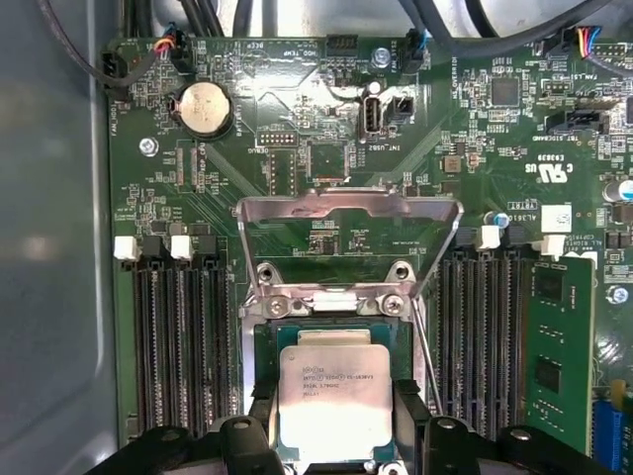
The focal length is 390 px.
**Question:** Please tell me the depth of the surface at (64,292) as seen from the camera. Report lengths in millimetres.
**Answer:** around 132 mm

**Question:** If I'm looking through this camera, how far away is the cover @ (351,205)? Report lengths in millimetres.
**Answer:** around 160 mm

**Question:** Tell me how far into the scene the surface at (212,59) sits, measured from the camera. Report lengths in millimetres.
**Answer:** around 158 mm

